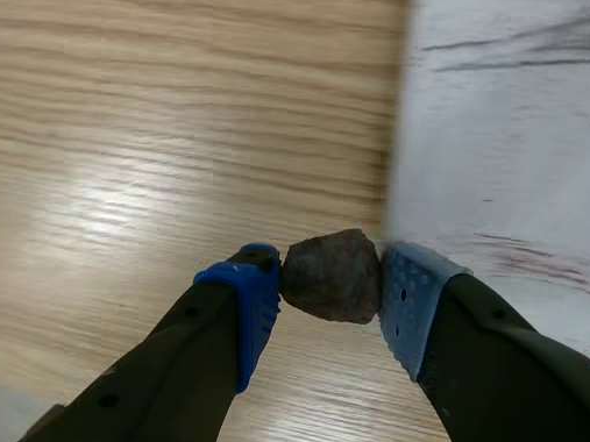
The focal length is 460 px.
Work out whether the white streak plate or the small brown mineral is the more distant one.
The small brown mineral.
